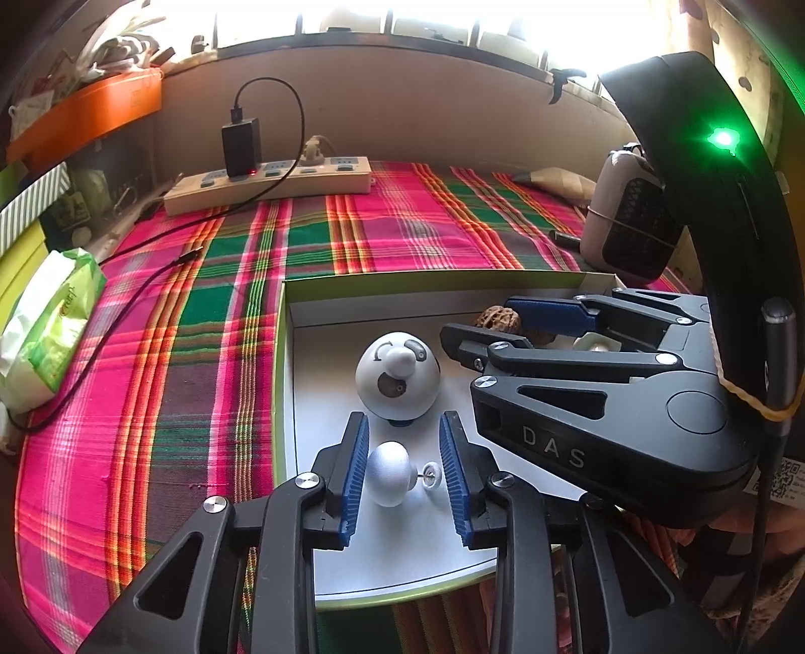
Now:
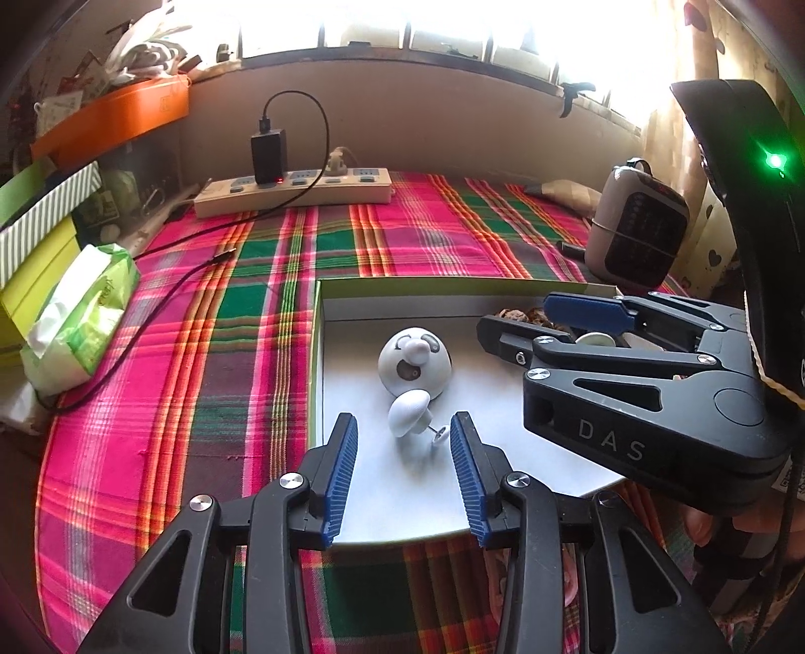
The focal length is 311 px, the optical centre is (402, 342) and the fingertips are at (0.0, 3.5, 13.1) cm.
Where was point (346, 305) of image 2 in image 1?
[317, 308]
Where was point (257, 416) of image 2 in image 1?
[220, 438]
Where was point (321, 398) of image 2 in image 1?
[291, 416]
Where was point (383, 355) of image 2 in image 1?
[361, 367]
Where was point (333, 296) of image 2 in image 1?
[302, 298]
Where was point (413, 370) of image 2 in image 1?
[397, 384]
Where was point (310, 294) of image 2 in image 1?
[278, 294]
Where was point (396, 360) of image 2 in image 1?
[377, 374]
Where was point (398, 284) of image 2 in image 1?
[375, 281]
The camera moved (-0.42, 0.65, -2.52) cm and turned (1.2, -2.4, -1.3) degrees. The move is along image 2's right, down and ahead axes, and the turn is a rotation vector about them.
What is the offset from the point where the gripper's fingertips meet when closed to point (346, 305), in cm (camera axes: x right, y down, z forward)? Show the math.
Match in image 1: (317, 308)
Lens distortion: too large to triangulate
Depth by eye ~ 19.5 cm
Right of the camera = (x - centre x) * depth / focal length = (346 - 402) * 19.5 / 311 = -3.5 cm
Down from the camera = (y - centre y) * depth / focal length = (305 - 342) * 19.5 / 311 = -2.3 cm
From the fingertips = (right, down, depth) - fingertips = (-3.5, -2.3, 19.5) - (0.0, 3.5, 13.1) = (-3.5, -5.8, 6.4) cm
Between the fingers? no
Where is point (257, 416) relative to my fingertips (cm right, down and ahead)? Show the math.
Match in image 1: (220, 438)
Lens distortion: too large to triangulate
Depth by eye ~ 15.4 cm
Right of the camera ~ -7.9 cm
Down from the camera ~ 4.1 cm
From the fingertips = (right, down, depth) - fingertips = (-7.9, 4.1, 15.4) - (0.0, 3.5, 13.1) = (-7.9, 0.6, 2.3) cm
Between the fingers? no
